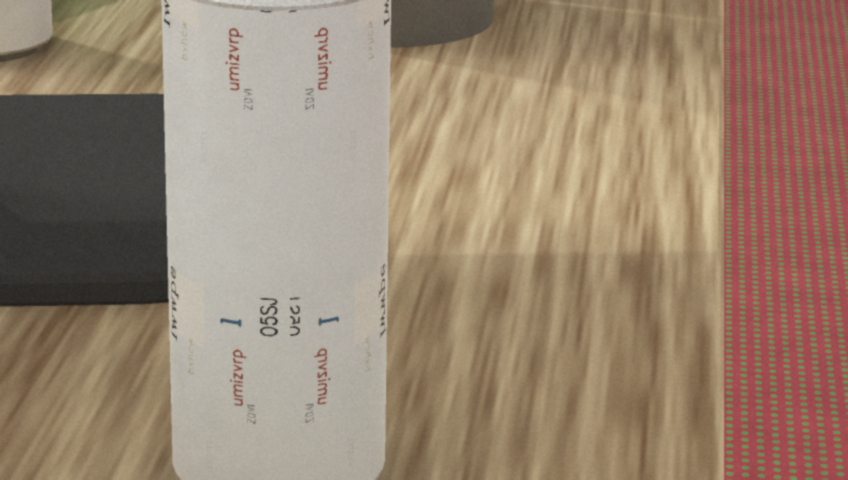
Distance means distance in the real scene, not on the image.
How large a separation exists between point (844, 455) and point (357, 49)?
6.476 ft

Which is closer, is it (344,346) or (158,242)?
(344,346)

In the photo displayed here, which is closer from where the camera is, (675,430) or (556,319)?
(675,430)

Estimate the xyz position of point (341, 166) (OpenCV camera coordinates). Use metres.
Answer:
(-0.019, -0.017, 0.546)

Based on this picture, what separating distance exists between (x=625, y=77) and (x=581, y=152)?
8.9 cm

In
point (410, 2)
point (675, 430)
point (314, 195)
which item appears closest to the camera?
point (314, 195)

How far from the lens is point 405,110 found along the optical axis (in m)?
0.867

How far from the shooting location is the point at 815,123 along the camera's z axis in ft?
11.220

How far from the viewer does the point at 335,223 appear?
0.551 metres

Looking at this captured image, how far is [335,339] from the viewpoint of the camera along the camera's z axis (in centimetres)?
56.2

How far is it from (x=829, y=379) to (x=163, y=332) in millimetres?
2007

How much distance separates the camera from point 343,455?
575 mm

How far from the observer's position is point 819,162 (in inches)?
128.61

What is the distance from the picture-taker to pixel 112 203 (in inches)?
29.38

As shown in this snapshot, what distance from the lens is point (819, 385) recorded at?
259.9 cm

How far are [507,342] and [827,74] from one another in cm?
303.0

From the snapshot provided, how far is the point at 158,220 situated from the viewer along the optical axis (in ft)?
2.407

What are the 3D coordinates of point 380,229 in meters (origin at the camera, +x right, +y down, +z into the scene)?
(-0.010, -0.002, 0.565)

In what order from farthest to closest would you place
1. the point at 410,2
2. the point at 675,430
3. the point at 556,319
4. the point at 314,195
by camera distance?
the point at 410,2 → the point at 556,319 → the point at 675,430 → the point at 314,195

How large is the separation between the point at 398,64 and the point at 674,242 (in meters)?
0.201

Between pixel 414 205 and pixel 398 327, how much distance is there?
0.323 ft

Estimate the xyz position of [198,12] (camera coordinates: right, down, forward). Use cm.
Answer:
(-5.0, -5.1, 53.3)

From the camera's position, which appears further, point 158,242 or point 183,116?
point 158,242
